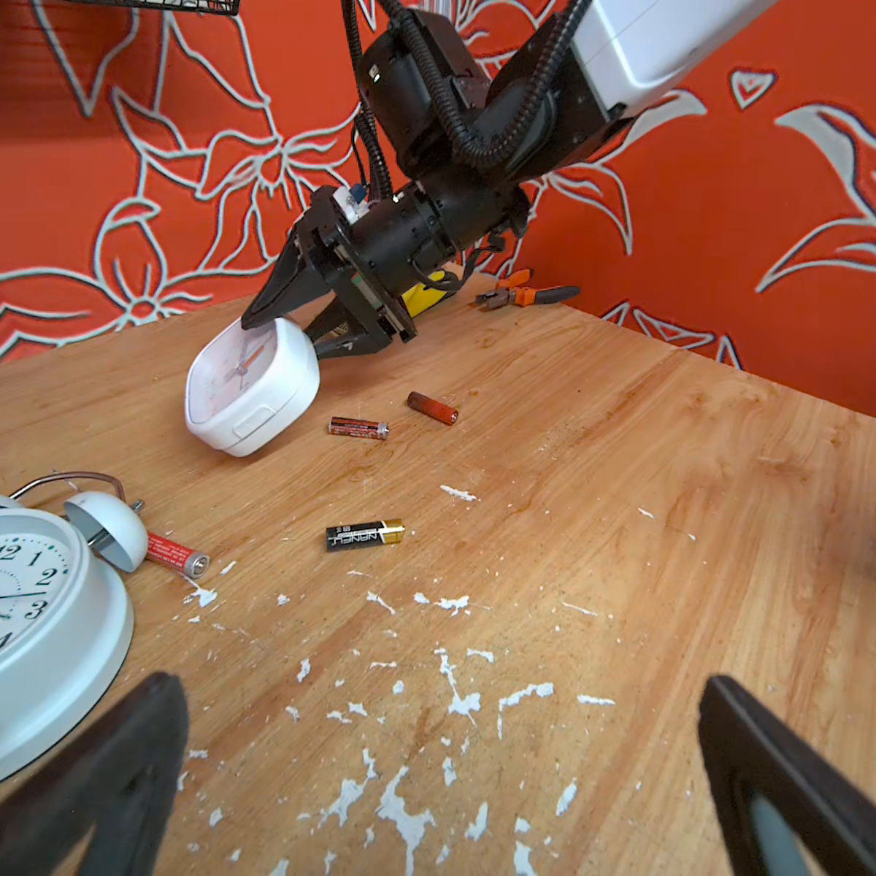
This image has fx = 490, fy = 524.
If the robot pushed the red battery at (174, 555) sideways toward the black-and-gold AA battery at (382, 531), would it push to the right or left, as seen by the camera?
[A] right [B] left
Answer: A
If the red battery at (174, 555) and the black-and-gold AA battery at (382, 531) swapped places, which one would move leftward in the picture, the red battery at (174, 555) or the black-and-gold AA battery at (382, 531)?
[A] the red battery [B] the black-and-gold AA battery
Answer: B
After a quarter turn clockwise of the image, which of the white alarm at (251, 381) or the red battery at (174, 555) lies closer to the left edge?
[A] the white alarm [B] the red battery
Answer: B
